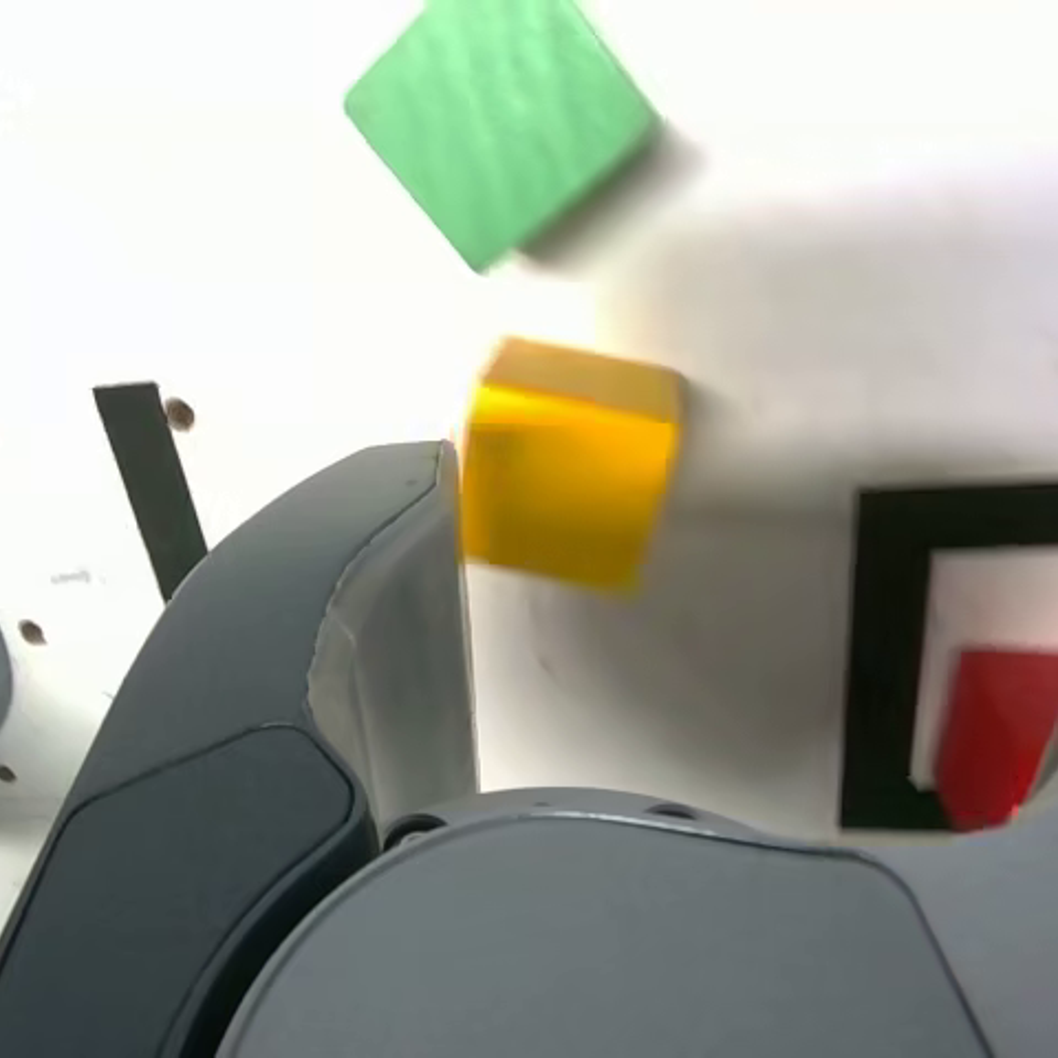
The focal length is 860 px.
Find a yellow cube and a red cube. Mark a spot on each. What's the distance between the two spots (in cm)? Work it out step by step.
Yellow cube: at (569, 492), depth ≈ 17.1 cm
Red cube: at (1006, 730), depth ≈ 18.3 cm
Offset in the image plane ≈ 10.8 cm
Depth offset = 18.3 - 17.1 = 1.2 cm
Straight-line distance = sqrt(offset in the image plane^2 + depth offset^2) = sqrt(10.8^2 + 1.2^2) = 10.9 cm
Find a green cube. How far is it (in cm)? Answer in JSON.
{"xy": [503, 122], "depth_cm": 14.4}
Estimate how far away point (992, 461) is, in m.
0.190
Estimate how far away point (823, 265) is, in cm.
18.0
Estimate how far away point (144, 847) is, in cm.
6.6
